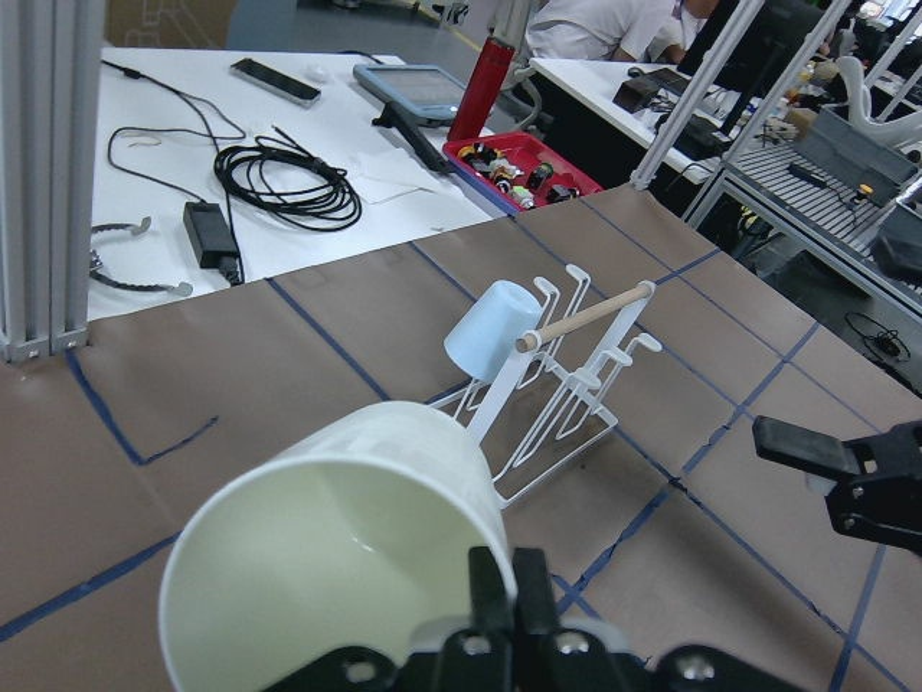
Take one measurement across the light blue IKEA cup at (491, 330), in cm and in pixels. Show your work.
Physical size ≈ 10.0 cm
Opposite edges: (462, 368), (524, 288)
Size in the image = √((524 - 462)² + (368 - 288)²) = 101 px
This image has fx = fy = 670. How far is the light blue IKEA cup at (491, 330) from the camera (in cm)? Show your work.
Distance = focal length × physical size / size in the image = 670 × 10.0 / 101 = 66.3 cm
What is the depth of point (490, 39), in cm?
129.8
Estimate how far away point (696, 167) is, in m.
1.951
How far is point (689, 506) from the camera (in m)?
0.773
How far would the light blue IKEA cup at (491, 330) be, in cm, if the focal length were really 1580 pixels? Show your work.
Distance = focal length × physical size / size in the image = 1580 × 10.0 / 101 = 156.4 cm
